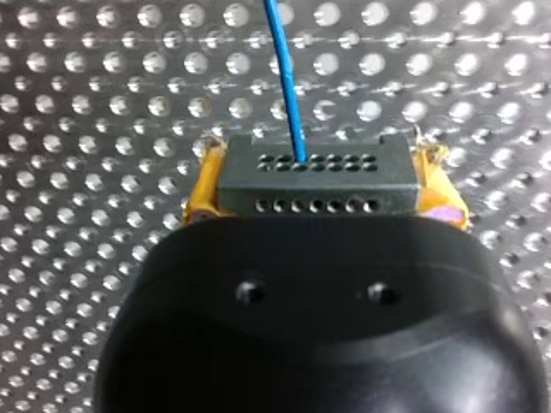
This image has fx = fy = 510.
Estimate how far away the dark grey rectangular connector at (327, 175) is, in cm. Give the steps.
Actual size ~ 4.2 cm
Opposite edges: (221, 175), (415, 175)
Size in pixels = 415 - 221 = 194 px
Distance from the camera = focal length * actual size / size in pixels = 510 * 4.2 / 194 = 11.0 cm
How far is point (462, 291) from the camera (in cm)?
7.3
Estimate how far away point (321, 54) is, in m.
0.227
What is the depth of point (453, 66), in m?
0.220
